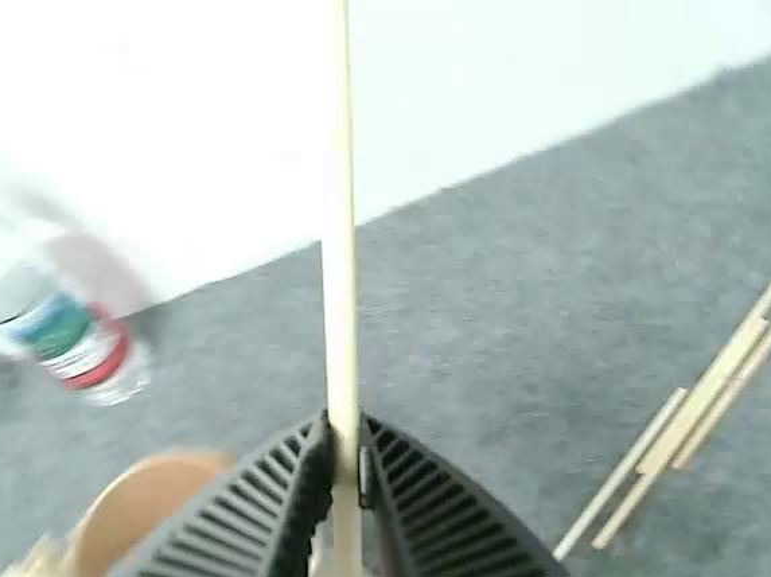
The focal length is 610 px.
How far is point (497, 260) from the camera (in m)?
0.483
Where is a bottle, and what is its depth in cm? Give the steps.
Pixel: (15, 292)
Edges: (9, 342), (65, 280)
Apparent size = √((65 - 9)² + (342 - 280)²) = 84 px
Physical size ≈ 5.3 cm
Depth = focal length × physical size / apparent size = 610 × 5.3 / 84 = 38.5 cm
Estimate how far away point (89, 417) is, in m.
0.489
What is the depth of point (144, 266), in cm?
50.5
